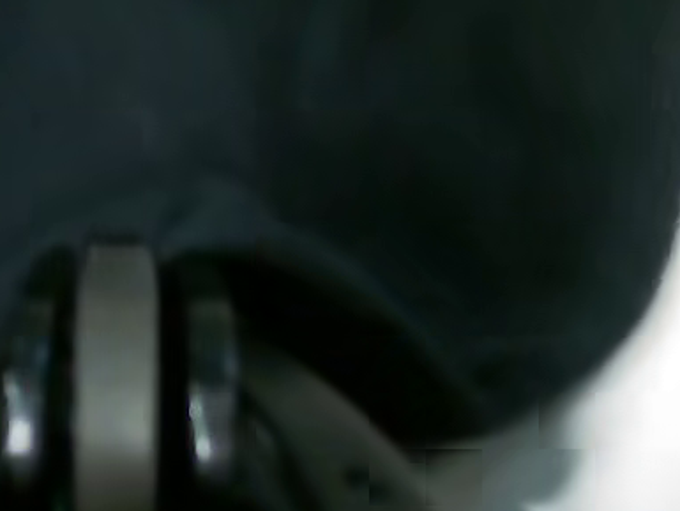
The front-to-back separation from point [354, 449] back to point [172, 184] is 0.12m.
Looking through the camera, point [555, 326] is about 0.19m away.
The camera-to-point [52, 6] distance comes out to 0.21m.
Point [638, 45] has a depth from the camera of 0.19m.
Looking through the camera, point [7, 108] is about 0.21m away.
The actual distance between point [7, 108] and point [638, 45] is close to 0.12m.
